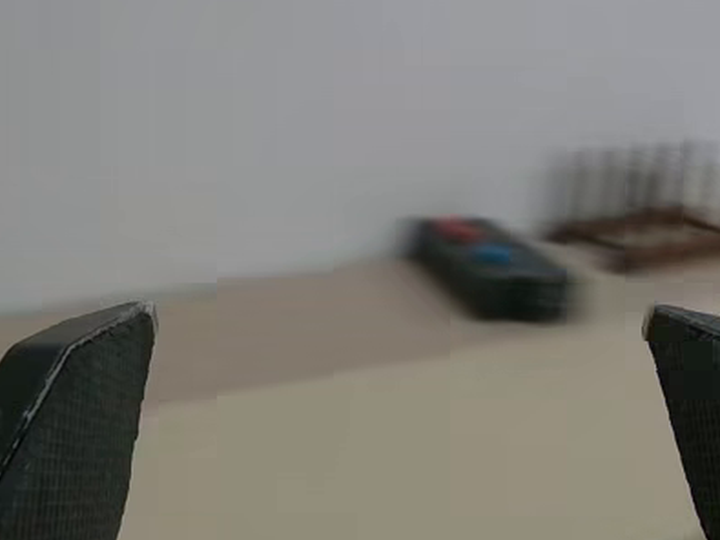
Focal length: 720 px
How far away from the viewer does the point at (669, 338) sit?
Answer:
10 cm.
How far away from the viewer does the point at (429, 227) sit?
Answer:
76 cm.
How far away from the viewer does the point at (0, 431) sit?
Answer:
6 cm.
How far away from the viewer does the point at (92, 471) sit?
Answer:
8 cm.
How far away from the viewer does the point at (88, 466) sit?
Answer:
8 cm.
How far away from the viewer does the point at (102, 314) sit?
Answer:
10 cm.
